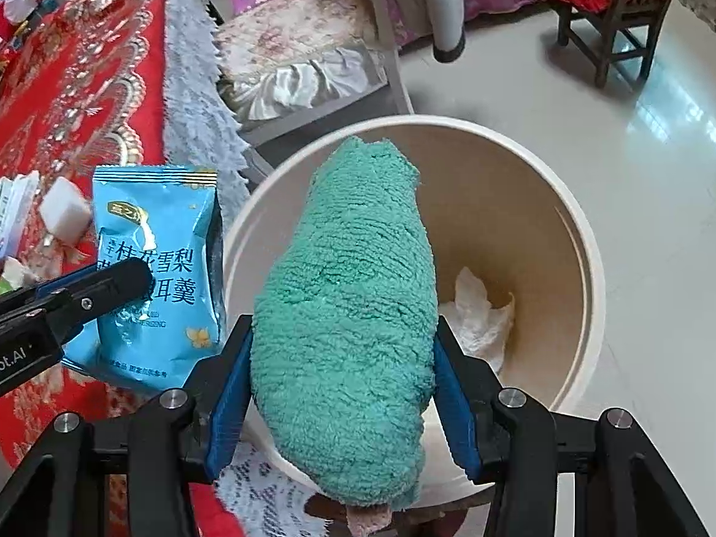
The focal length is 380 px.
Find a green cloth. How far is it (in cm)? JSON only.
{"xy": [350, 303], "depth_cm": 9.6}
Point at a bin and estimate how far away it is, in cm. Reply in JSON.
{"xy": [587, 236], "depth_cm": 19.4}
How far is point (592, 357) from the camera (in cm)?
16.8
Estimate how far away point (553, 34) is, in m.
1.125
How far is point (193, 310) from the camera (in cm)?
16.2
